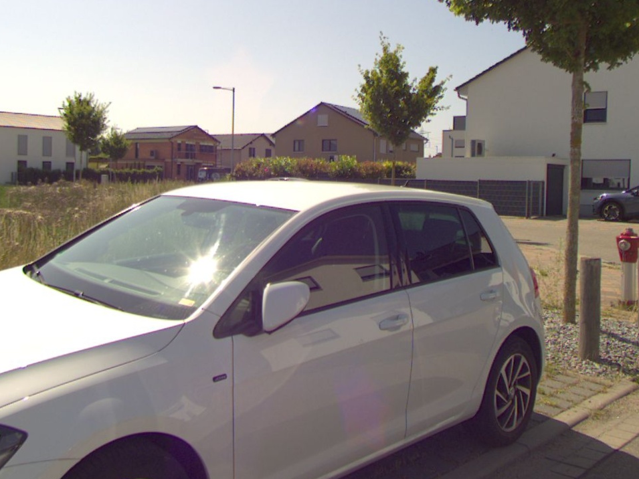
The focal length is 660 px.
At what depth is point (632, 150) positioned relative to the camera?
29.4 meters

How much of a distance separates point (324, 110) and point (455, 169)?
43.5 m

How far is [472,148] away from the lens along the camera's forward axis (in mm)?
33666

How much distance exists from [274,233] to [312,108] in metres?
72.2

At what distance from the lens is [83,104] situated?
33.4 metres

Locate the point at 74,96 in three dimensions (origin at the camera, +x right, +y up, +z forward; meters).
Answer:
(-13.14, 7.37, 34.00)

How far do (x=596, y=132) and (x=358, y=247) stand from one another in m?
29.5

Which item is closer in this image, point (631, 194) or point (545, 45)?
point (545, 45)

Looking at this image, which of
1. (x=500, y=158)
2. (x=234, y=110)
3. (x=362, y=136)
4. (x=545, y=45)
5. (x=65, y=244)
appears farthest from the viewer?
(x=362, y=136)

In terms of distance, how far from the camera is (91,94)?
112 ft

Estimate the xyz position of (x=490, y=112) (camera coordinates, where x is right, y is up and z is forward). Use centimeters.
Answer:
(817, 594, 3297)

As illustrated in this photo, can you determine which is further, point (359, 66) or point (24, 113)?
point (24, 113)

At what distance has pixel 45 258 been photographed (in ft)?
11.3

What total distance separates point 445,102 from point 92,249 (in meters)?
18.6

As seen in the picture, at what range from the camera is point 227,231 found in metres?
4.16

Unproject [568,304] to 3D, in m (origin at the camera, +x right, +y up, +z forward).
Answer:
(2.52, -0.63, 7.21)

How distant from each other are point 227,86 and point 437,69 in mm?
18526

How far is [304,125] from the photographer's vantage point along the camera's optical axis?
244 ft

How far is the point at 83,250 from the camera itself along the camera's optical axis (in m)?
3.54

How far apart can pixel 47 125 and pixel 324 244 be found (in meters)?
73.3

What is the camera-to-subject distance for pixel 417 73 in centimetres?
2047

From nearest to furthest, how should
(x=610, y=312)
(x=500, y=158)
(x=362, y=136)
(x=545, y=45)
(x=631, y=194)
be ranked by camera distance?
1. (x=545, y=45)
2. (x=610, y=312)
3. (x=631, y=194)
4. (x=500, y=158)
5. (x=362, y=136)

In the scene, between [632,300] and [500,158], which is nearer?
[632,300]
